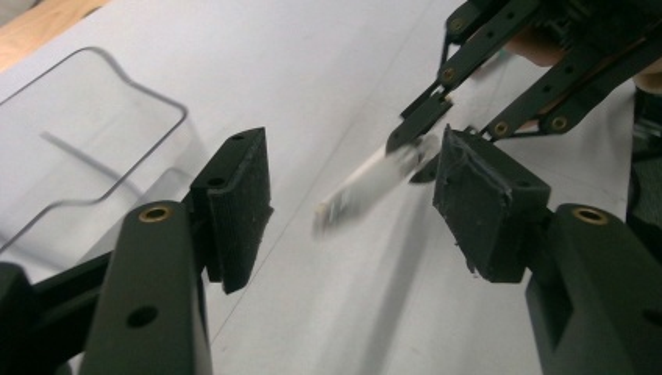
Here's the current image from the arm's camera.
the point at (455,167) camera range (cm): 10.1
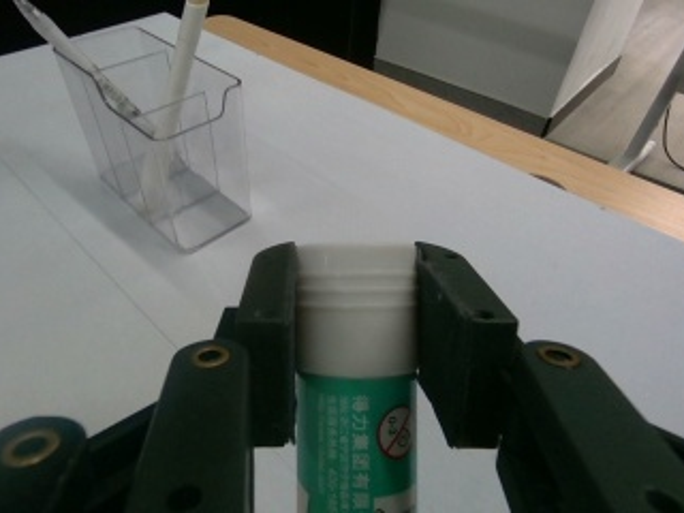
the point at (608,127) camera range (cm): 173.5
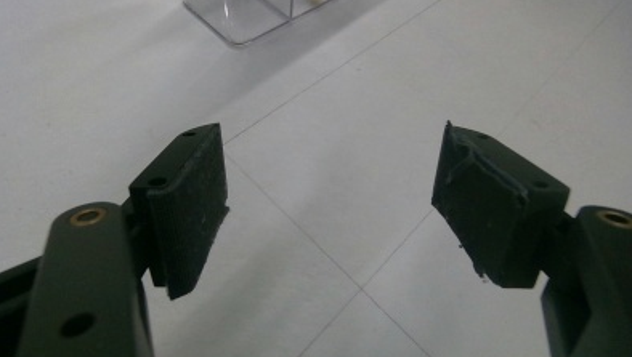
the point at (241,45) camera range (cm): 20.4
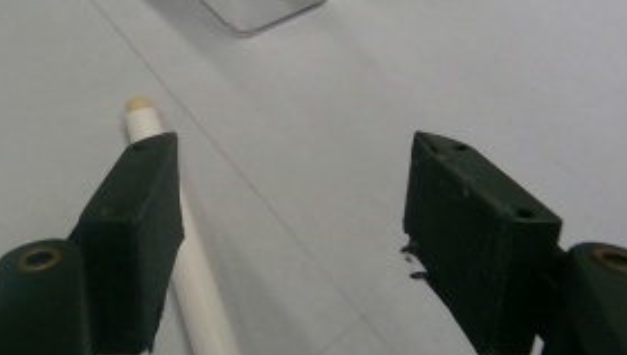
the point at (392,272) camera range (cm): 17.6
